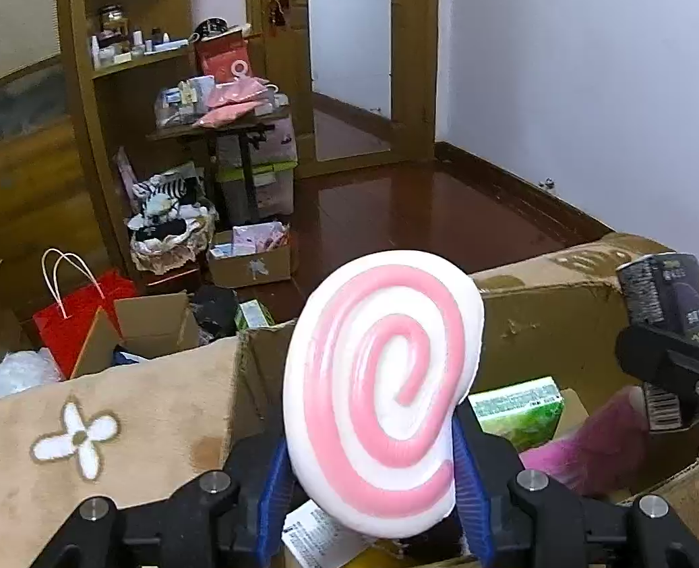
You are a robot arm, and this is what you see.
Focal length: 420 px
Input: How big is the depth gap between the surface at (503, 23) and the surface at (89, 40)?
Output: 60.4 cm
Input: What distance separates the surface at (538, 235) from the camera?
Output: 148.3 cm
Input: Tell me how far into the scene the surface at (56, 394) sits, measured from the camera.
Output: 32.1 cm
Input: Is it the surface at (428, 349) or the surface at (448, 157) that's farther from the camera?
Output: The surface at (448, 157)
Input: What's the distance from my viewpoint to the surface at (85, 366)?
Output: 59.6 cm
Input: How far off is the surface at (428, 349) from the surface at (89, 40)?
Output: 119.6 cm
Input: How far would I have to move to get from the surface at (503, 23) to the surface at (538, 235) in a straight line?
Output: 91.2 cm
